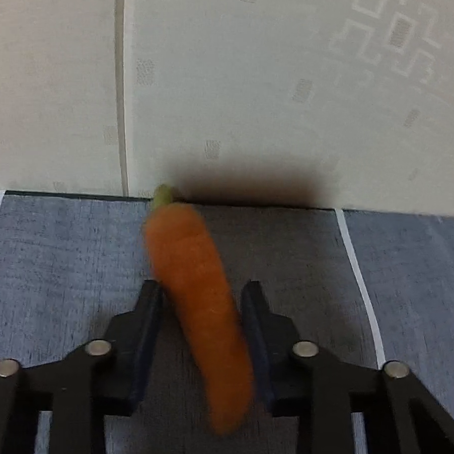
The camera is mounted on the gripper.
### Give me the depth of the orange carrot at (184, 257). Measure in cm. No need to be exact. Just the number.
12

### Tell me the width of the orange carrot at (184, 257) in the real world. Measure in cm. No need to be exact. Just the number.
2

